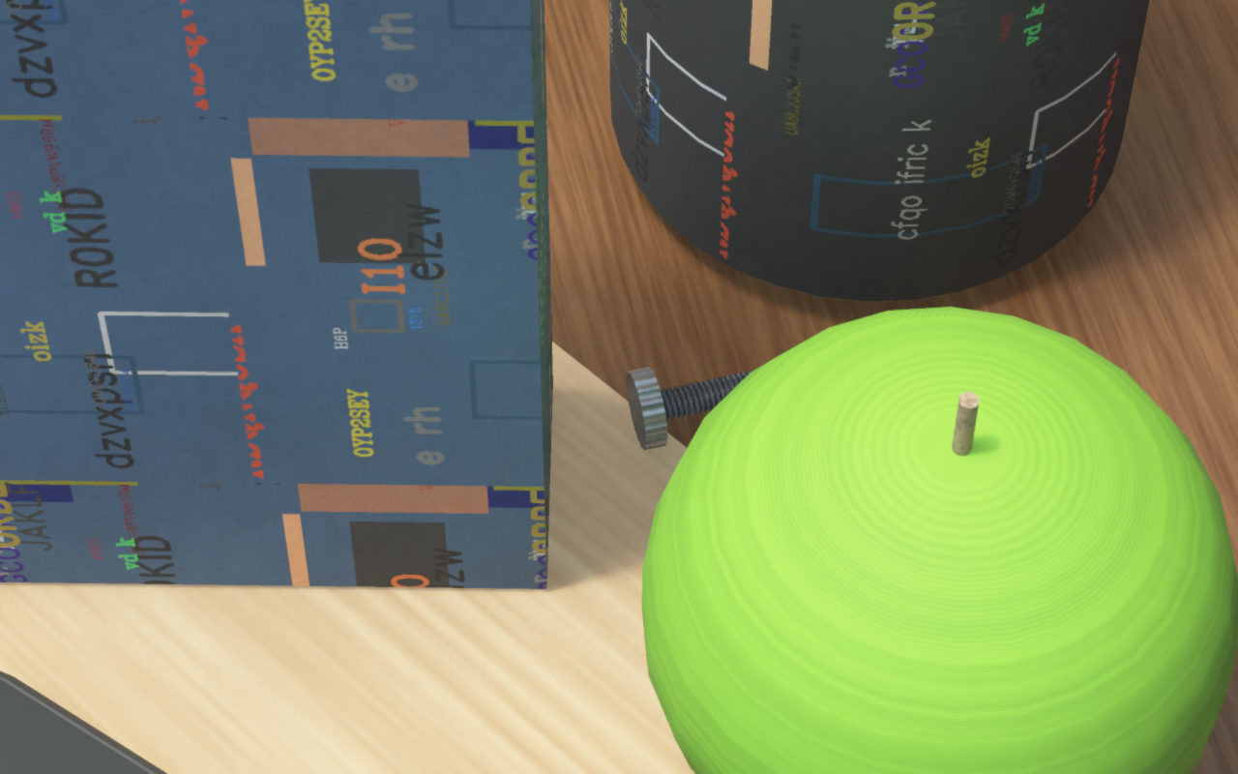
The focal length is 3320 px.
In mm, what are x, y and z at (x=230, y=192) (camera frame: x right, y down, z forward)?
(-48, -24, 407)

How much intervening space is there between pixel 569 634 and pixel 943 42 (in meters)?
0.10

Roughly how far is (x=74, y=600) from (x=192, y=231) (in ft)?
0.29

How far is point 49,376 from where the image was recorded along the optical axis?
439 mm

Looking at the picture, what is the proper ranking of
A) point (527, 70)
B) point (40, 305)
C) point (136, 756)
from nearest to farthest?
point (527, 70)
point (40, 305)
point (136, 756)

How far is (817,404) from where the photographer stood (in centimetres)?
41.7

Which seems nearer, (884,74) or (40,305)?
(40,305)

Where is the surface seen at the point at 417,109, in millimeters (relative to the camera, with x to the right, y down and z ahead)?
(-24, -33, 394)

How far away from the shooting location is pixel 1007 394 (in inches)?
16.31

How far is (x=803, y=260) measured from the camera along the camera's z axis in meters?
0.50

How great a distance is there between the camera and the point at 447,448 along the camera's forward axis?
45.1 cm

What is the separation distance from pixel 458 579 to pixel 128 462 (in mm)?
53

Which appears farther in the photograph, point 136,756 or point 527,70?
point 136,756

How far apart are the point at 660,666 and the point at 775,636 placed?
2.5 cm

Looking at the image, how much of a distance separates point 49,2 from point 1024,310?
0.19m

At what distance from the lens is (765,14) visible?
46.0 centimetres

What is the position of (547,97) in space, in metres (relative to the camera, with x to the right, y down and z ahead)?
(-0.012, -0.047, 0.537)

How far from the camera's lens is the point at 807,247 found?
1.631 ft

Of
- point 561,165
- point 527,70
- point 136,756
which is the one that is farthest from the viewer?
point 561,165

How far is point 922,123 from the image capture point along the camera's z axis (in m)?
0.47

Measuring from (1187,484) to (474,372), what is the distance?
94 millimetres

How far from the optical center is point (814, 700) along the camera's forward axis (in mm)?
404

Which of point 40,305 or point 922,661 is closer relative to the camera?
point 922,661
